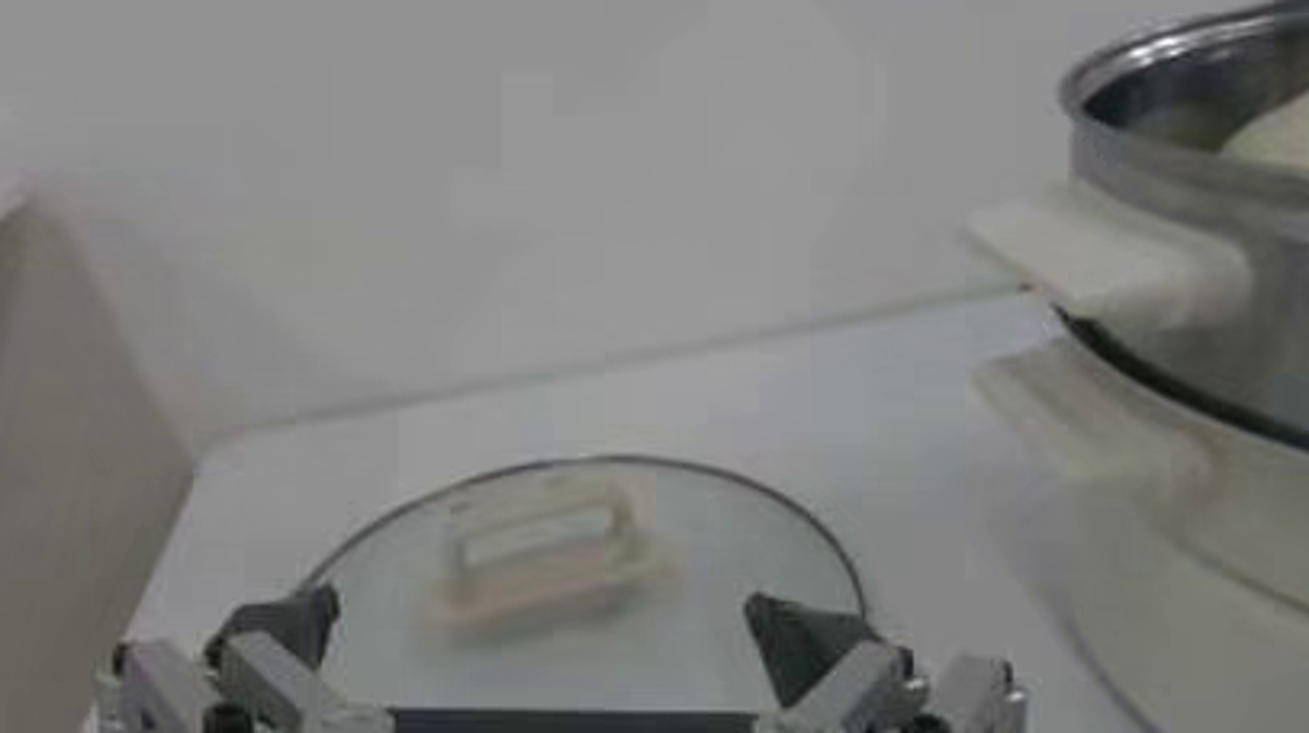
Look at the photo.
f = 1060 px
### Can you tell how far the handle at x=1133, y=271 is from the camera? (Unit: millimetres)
Its depth is about 285 mm.

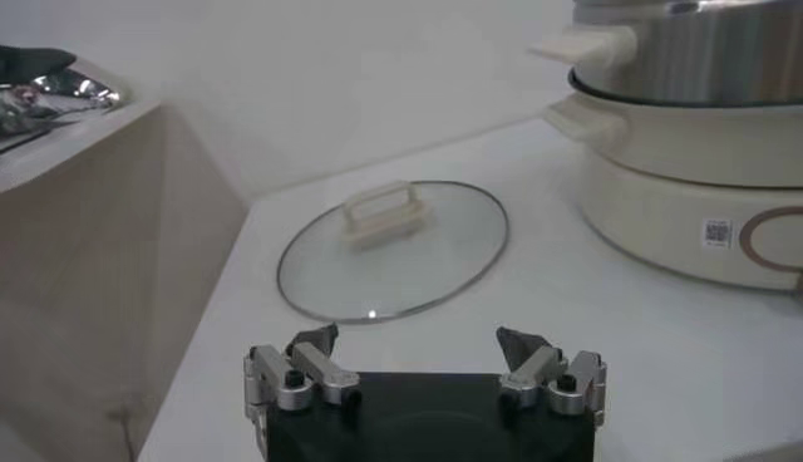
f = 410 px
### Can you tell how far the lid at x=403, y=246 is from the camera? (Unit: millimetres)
Its depth is about 479 mm.

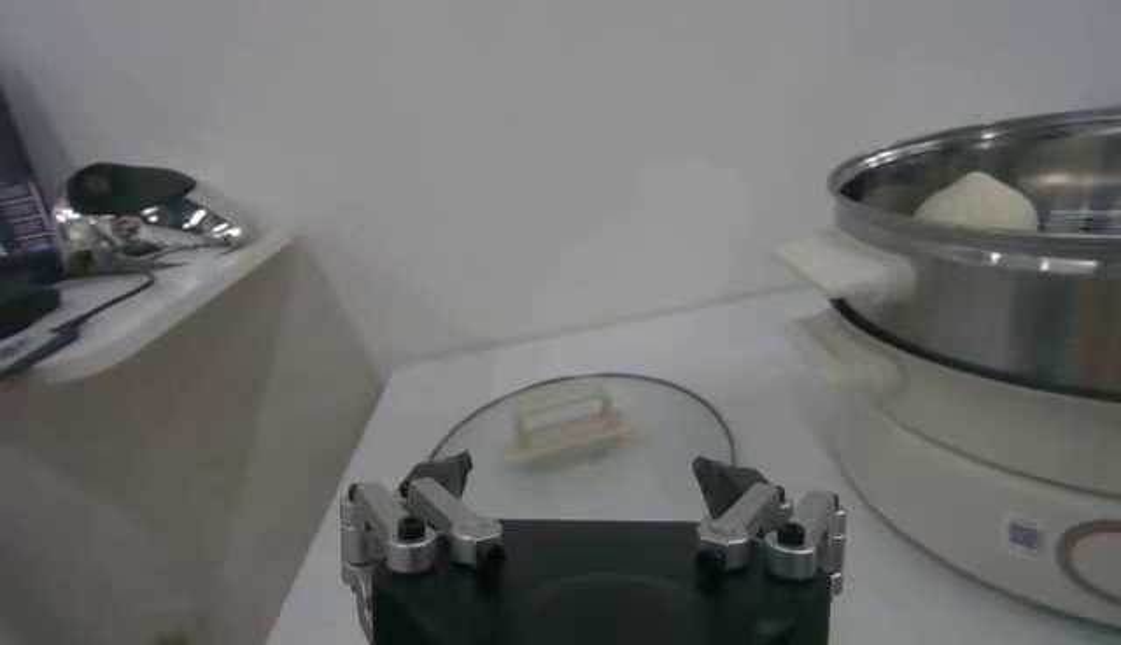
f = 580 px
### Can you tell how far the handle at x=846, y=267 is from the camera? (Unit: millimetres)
Its depth is about 312 mm.

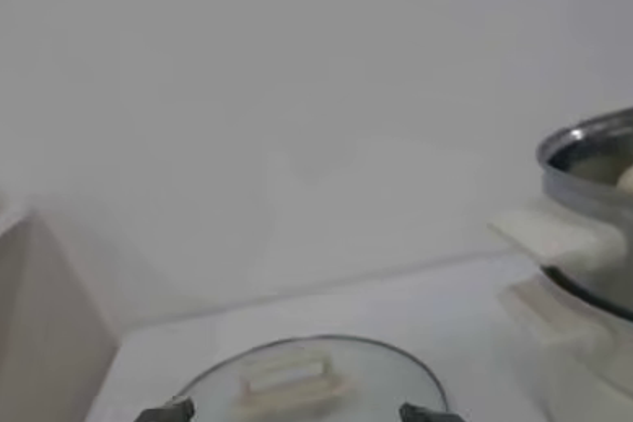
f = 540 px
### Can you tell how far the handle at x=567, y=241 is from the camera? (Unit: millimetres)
Its depth is about 297 mm.

